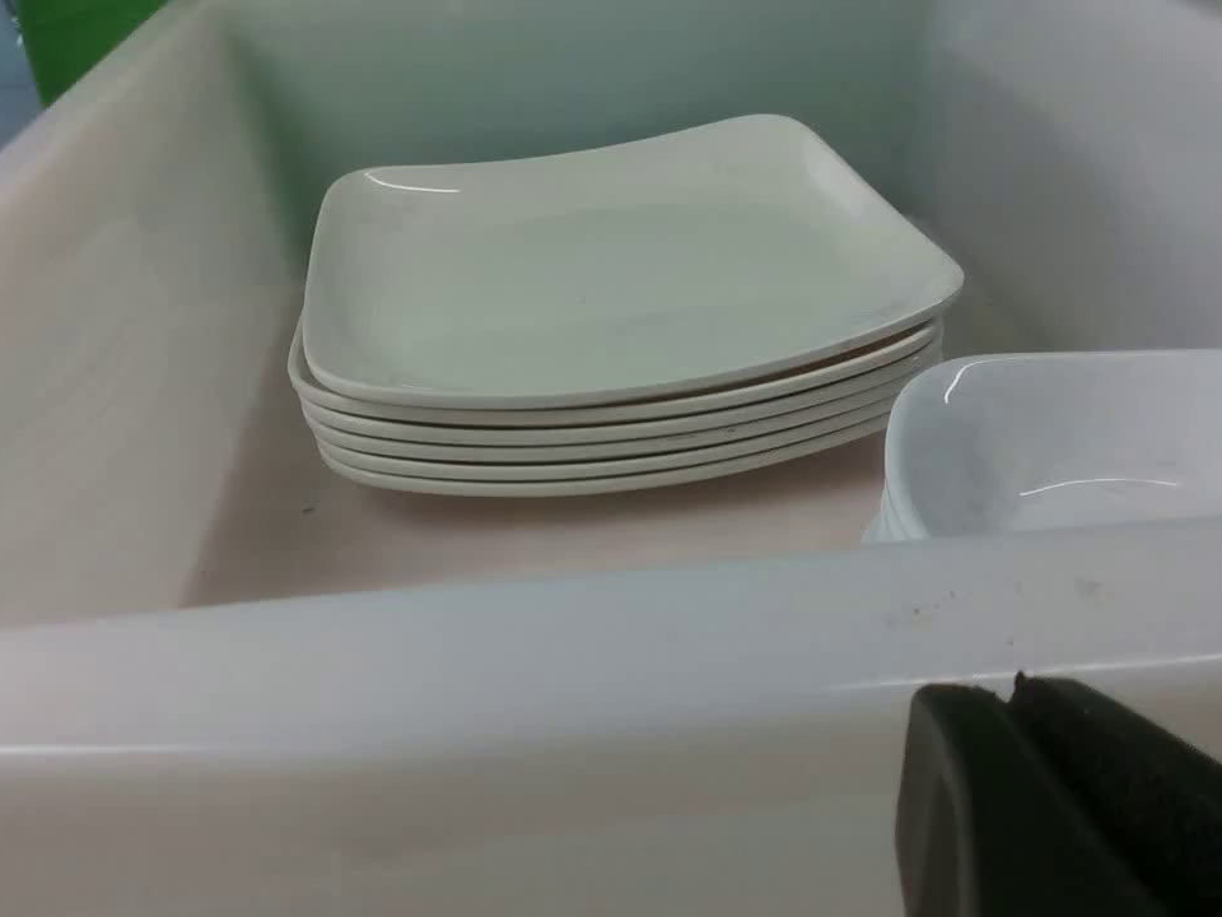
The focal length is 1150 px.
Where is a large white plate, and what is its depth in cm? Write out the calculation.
Position in the image: (681, 263)
Endpoints: (305, 312), (914, 227)
Size in pixels = sqrt((914 - 305)^2 + (312 - 227)^2) = 615 px
Actual size: about 22.6 cm
Depth = focal length * actual size / size in pixels = 1150 * 22.6 / 615 = 42.3 cm
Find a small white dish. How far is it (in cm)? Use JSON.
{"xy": [1043, 441], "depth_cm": 29.7}
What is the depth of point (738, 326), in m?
0.404
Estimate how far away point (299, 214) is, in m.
0.585
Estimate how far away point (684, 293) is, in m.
0.439
